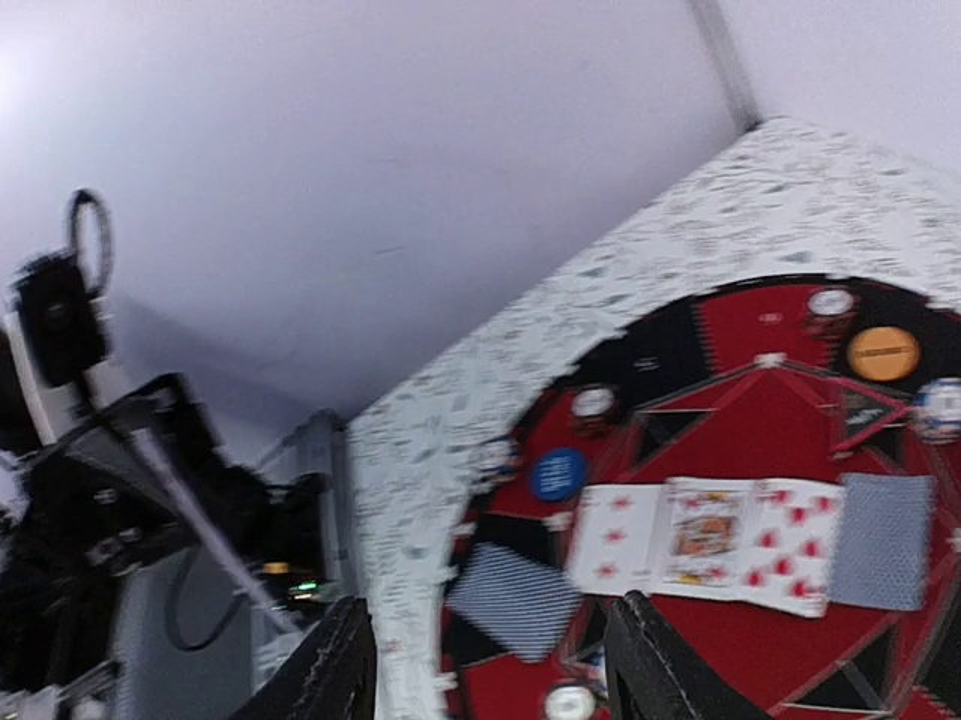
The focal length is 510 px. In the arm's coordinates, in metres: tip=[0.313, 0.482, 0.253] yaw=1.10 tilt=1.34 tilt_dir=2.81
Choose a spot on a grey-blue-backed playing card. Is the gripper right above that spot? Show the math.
Grey-blue-backed playing card: pixel (879, 570)
Spot straight below the gripper: (705, 712)
Offset right in the picture ≈ 0.122 m
Offset up in the picture ≈ 0.044 m
Picture right, in the arm's axes = (cos(yaw), sin(yaw)) = (cos(1.10), sin(1.10)) = (0.454, 0.891)
Picture up, in the arm's axes = (-sin(yaw), cos(yaw)) = (-0.891, 0.454)
Move = offset right × picture right + offset up × picture up = 0.122 × (0.454, 0.891) + 0.044 × (-0.891, 0.454) = (0.016, 0.129) m
Goal = tip + move = (0.313, 0.482) + (0.016, 0.129) = (0.329, 0.611) m
Distance to move = √(0.016² + 0.129²) = 0.130 m
Lined up (within 0.02 m)? 0.130 ≥ 0.02, so no
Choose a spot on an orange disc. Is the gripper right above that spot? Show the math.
Orange disc: pixel (882, 353)
Spot straight below the gripper: (705, 712)
Offset right in the picture ≈ 0.200 m
Offset up in the picture ≈ 0.185 m
Picture right, in the arm's axes = (cos(yaw), sin(yaw)) = (cos(1.10), sin(1.10)) = (0.454, 0.891)
Picture up, in the arm's axes = (-sin(yaw), cos(yaw)) = (-0.891, 0.454)
Move = offset right × picture right + offset up × picture up = 0.200 × (0.454, 0.891) + 0.185 × (-0.891, 0.454) = (-0.074, 0.262) m
Goal = tip + move = (0.313, 0.482) + (-0.074, 0.262) = (0.239, 0.744) m
Distance to move = √((-0.074)² + 0.262²) = 0.272 m
Lined up (within 0.02 m)? 0.272 ≥ 0.02, so no
